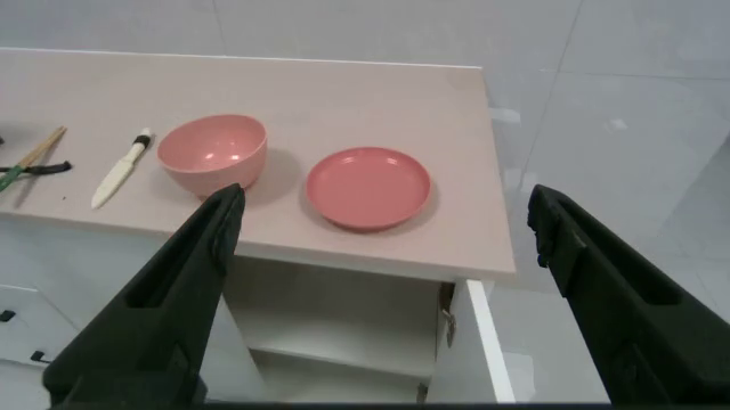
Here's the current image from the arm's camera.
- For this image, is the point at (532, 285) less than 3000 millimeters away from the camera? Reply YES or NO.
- YES.
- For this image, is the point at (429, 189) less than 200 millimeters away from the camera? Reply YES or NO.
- NO.
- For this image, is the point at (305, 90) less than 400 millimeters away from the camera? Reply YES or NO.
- NO.
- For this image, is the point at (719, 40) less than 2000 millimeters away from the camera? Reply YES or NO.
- YES.
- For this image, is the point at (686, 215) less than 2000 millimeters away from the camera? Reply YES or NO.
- YES.
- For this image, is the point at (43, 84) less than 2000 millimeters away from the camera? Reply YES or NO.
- YES.
